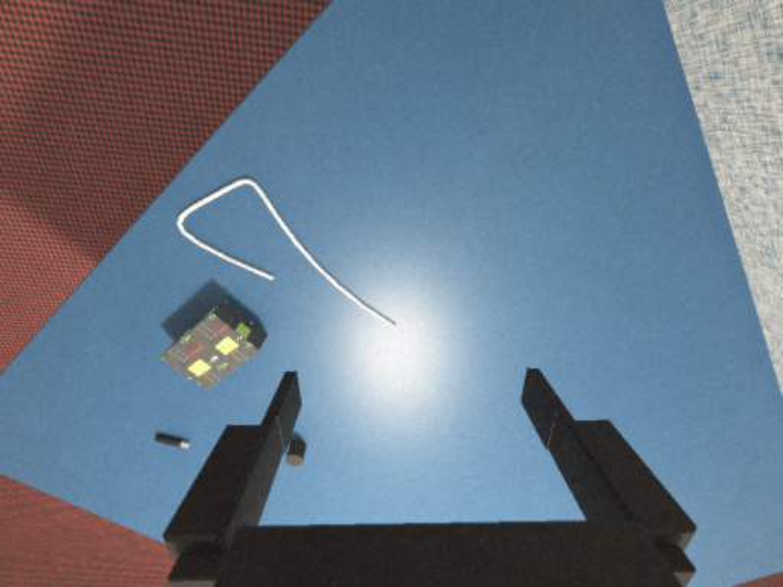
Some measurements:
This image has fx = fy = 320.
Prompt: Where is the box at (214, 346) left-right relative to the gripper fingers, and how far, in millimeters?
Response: 242 millimeters left

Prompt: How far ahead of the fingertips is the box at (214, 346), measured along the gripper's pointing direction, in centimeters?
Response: around 24.4 centimeters

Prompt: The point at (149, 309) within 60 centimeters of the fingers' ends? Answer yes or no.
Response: yes

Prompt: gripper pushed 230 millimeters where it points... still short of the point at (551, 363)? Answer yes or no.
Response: yes

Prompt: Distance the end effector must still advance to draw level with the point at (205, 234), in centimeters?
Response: around 27.1 centimeters

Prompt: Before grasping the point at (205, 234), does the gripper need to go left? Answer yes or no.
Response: yes

